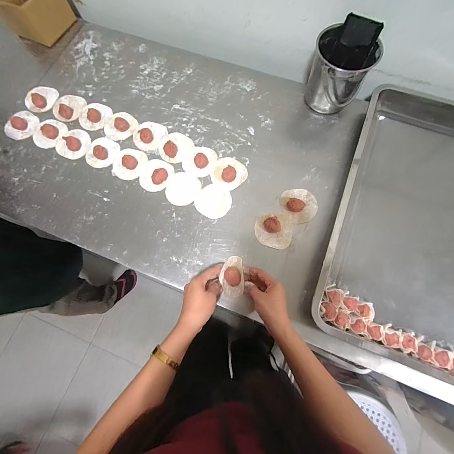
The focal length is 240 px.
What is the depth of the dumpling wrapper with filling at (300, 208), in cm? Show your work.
Endpoints: (279, 204), (317, 204)
Actual size: about 8.5 cm
Apparent size = 317 - 279 = 38 px
Depth = focal length * actual size / apparent size = 240 * 8.5 / 38 = 53.7 cm
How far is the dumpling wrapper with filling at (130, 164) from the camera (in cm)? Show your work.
Endpoints: (137, 150), (120, 179)
Actual size: about 8.2 cm
Apparent size = sqrt((137 - 120)^2 + (179 - 150)^2) = 34 px
Depth = focal length * actual size / apparent size = 240 * 8.2 / 34 = 57.9 cm
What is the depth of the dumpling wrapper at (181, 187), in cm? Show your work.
Endpoints: (165, 189), (201, 189)
Actual size: about 8.5 cm
Apparent size = 201 - 165 = 36 px
Depth = focal length * actual size / apparent size = 240 * 8.5 / 36 = 56.7 cm
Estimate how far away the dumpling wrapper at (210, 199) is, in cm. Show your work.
Endpoints: (194, 201), (232, 201)
Actual size: about 8.7 cm
Apparent size = 232 - 194 = 38 px
Depth = focal length * actual size / apparent size = 240 * 8.7 / 38 = 54.9 cm
